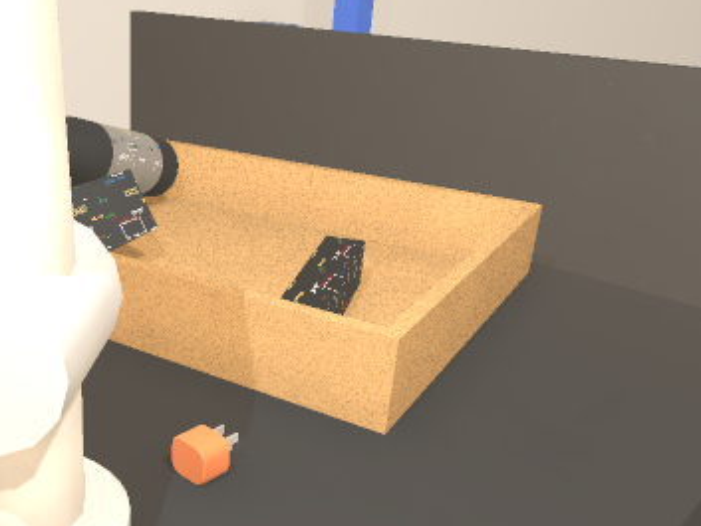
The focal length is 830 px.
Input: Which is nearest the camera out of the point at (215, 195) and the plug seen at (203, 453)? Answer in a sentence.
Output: Between the point at (215, 195) and the plug seen at (203, 453), the one more in the foreground is the plug seen at (203, 453).
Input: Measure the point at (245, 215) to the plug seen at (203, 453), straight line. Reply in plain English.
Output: Straight-line distance, the point at (245, 215) to the plug seen at (203, 453): 57.5 centimetres.
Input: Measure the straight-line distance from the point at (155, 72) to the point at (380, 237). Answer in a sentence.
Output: The direct distance between the point at (155, 72) and the point at (380, 237) works out to 58.8 centimetres.
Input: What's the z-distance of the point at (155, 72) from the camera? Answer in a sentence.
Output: Along the camera's viewing axis, the point at (155, 72) is 136.6 centimetres out.
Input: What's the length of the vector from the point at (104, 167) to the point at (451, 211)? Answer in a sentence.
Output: Going straight from the point at (104, 167) to the point at (451, 211) covers 38.1 centimetres.
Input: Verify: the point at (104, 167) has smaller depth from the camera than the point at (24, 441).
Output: no
